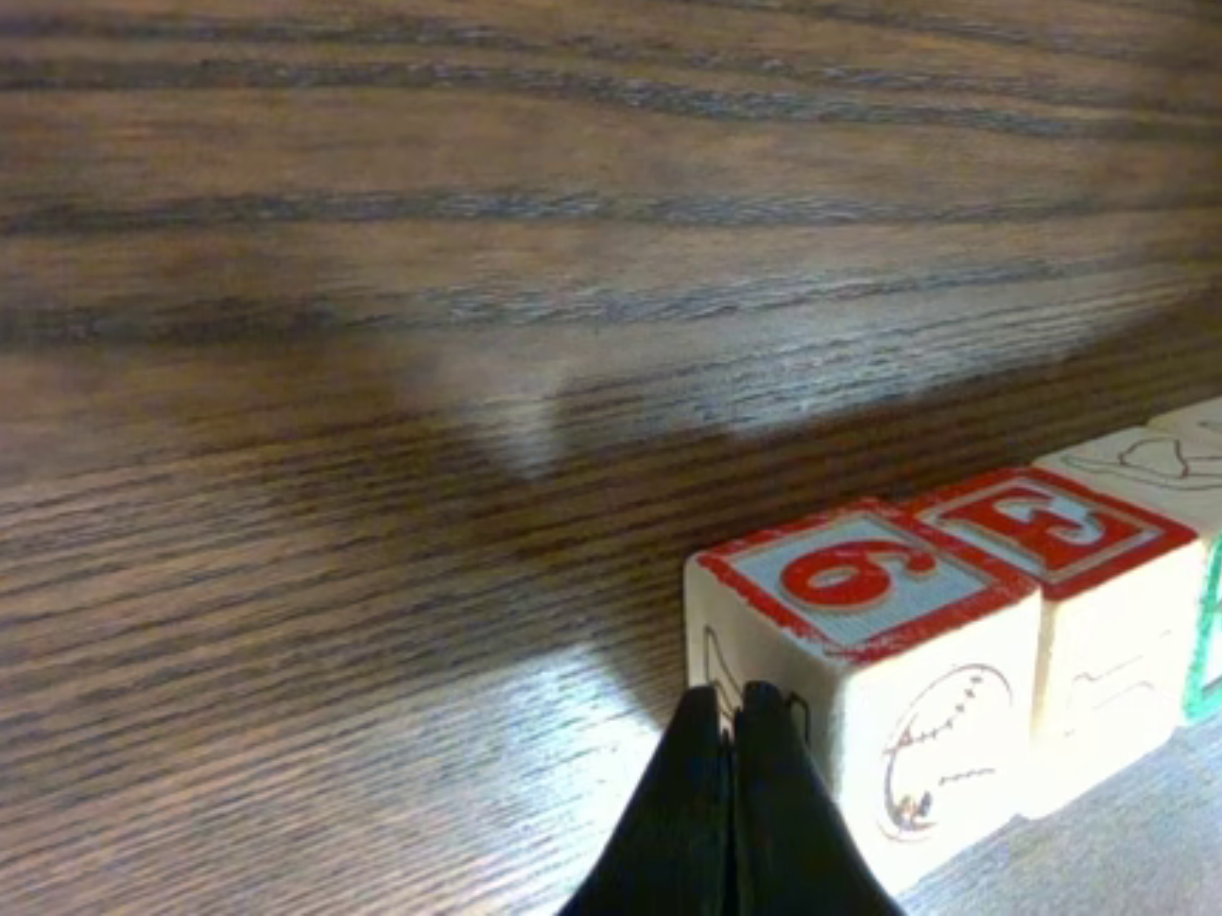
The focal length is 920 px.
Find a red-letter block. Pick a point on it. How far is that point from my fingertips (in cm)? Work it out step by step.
Where the fingertips would meet: at (730, 733), depth: about 9.5 cm
Red-letter block: at (854, 608), depth: about 9.7 cm
Ahead = object depth - fingertip depth = 9.7 - 9.5 = 0.2 cm
Right of the fingertips: about 1.3 cm
Down from the fingertips: about -1.3 cm
Straight-line distance = sqrt(ahead^2 + right^2 + down^2) = sqrt(0.2^2 + 1.3^2 + (-1.3)^2) = 1.8 cm
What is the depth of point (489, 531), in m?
0.095
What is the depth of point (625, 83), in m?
0.091
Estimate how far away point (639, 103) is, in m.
0.092
